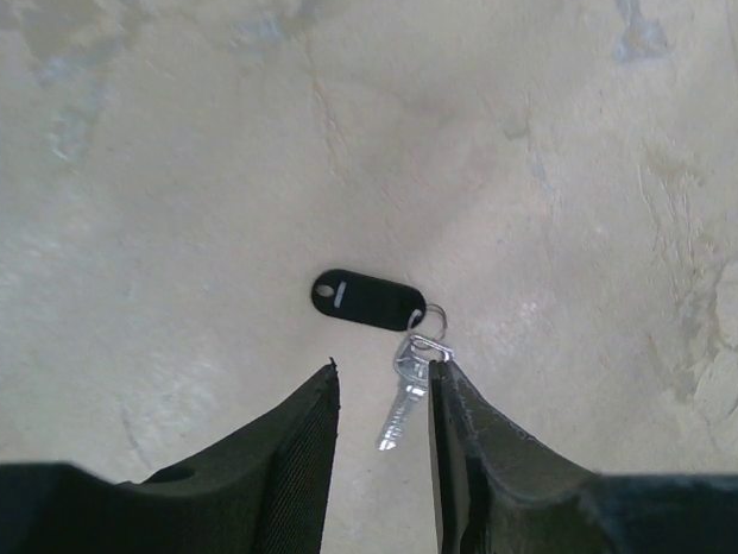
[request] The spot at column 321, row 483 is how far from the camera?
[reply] 4.1 inches
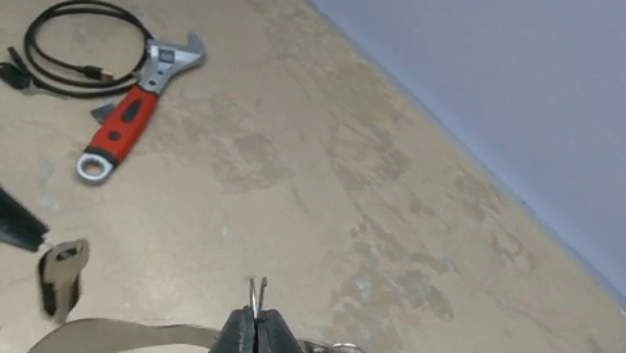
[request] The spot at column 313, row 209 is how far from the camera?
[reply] 22.8 inches
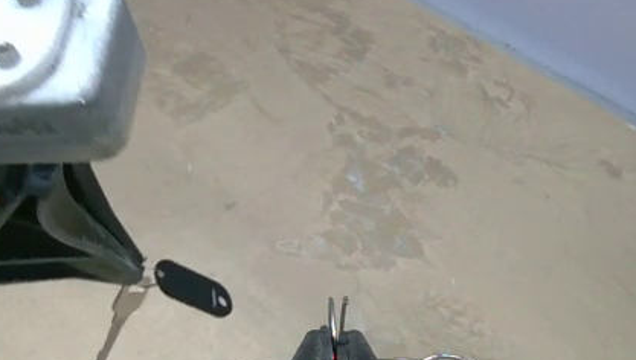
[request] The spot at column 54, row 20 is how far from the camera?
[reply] 6.4 inches
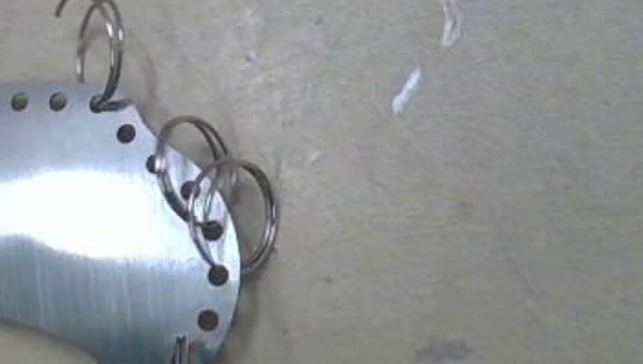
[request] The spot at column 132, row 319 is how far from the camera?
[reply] 6.4 inches
